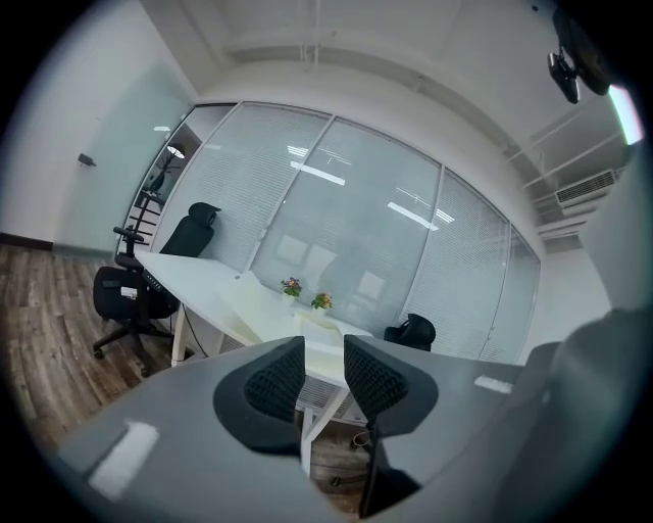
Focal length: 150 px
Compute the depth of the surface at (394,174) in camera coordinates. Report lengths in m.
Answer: About 1.060 m
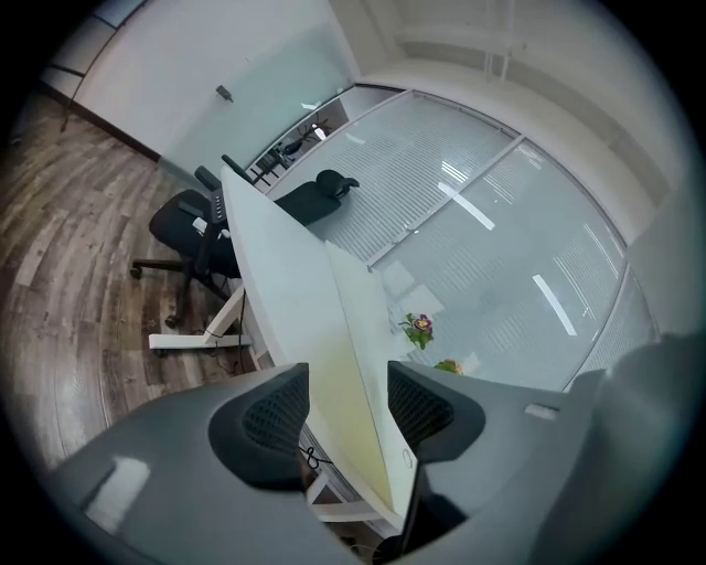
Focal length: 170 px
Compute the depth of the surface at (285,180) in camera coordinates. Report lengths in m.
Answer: About 1.183 m
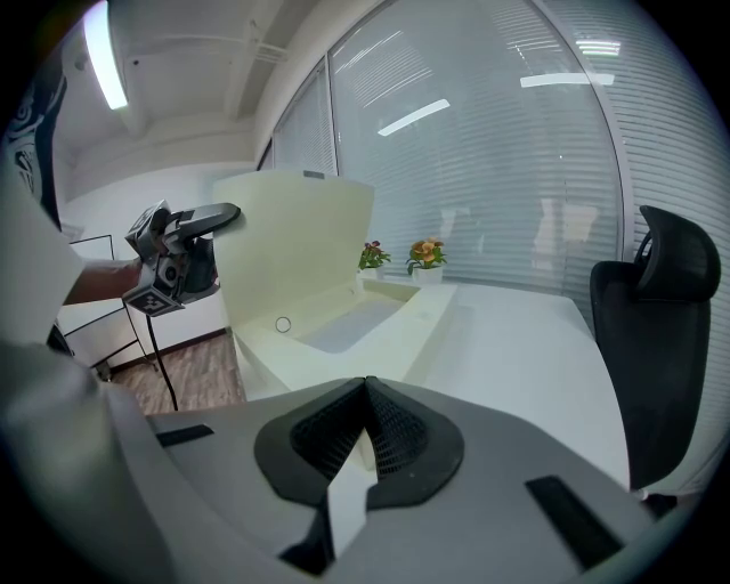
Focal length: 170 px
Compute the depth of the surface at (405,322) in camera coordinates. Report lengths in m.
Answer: About 0.201 m
